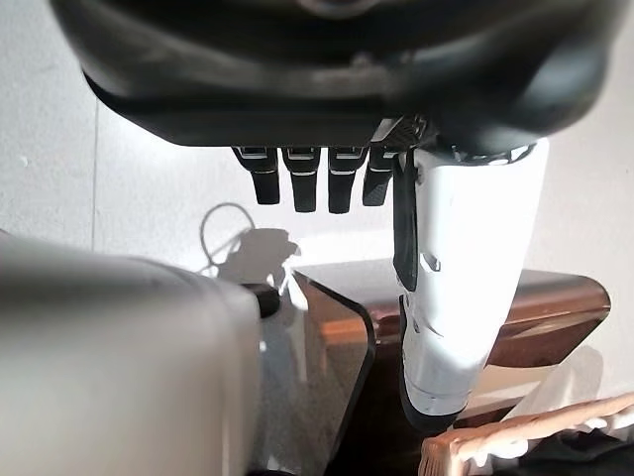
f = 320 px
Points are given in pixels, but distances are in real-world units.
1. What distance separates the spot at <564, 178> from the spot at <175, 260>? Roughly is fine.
I'd say 919 mm.
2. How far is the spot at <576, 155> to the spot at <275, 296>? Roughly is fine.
Around 845 mm, point to point.
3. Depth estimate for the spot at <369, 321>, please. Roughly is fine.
248 mm, roughly.
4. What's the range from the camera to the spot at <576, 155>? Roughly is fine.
About 833 mm.
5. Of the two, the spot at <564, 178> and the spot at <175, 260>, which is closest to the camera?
The spot at <175, 260> is closer.
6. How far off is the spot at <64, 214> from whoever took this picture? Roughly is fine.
It's roughly 529 mm from the lens.
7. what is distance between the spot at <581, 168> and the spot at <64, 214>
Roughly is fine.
~1146 mm
